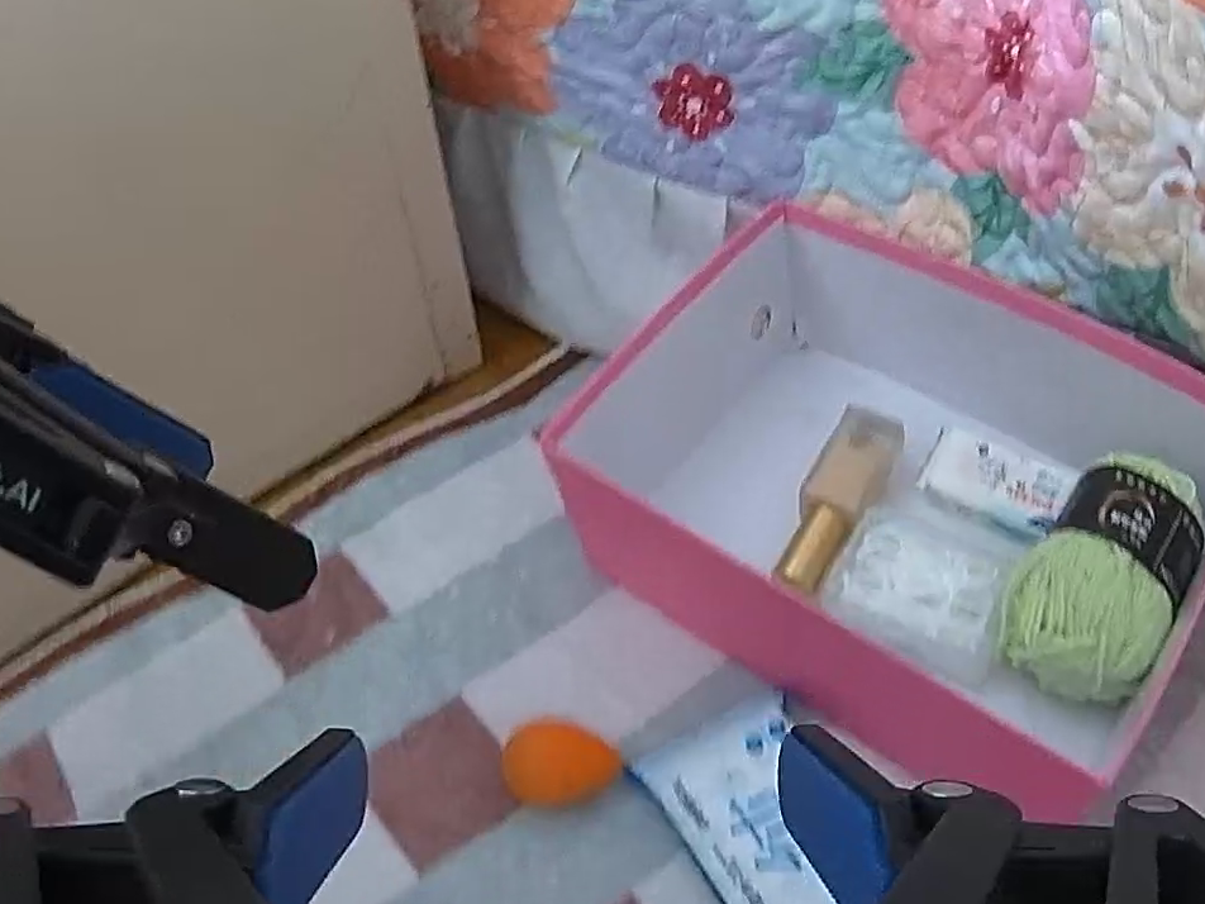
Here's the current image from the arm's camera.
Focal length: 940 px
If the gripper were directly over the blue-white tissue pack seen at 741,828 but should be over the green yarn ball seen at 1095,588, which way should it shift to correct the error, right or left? Right.
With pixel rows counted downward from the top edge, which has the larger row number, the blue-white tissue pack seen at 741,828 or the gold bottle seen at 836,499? The blue-white tissue pack.
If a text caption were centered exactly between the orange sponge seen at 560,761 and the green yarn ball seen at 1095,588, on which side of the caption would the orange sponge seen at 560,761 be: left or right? Left.
